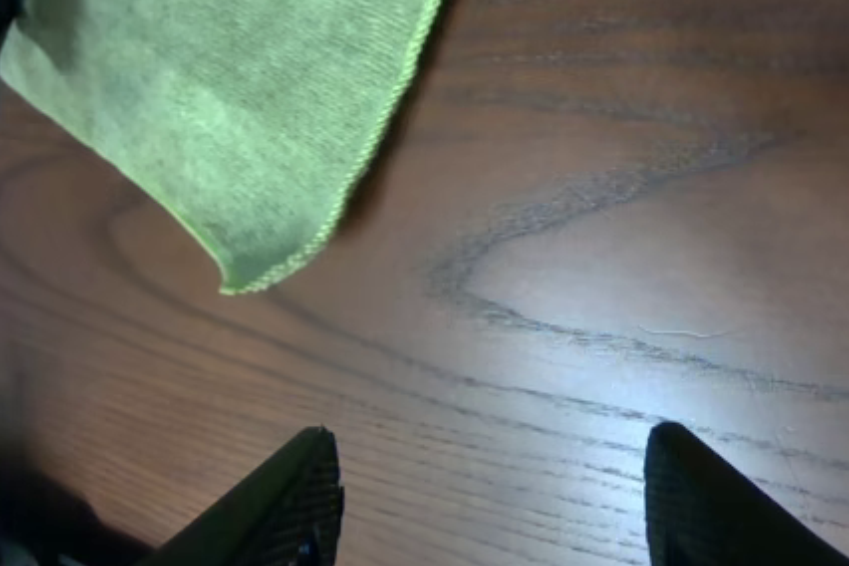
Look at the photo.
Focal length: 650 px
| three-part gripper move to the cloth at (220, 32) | left by 95mm, up by 43mm, forward by 169mm |
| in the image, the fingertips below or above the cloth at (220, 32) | below |
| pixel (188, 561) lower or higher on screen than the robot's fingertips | lower |
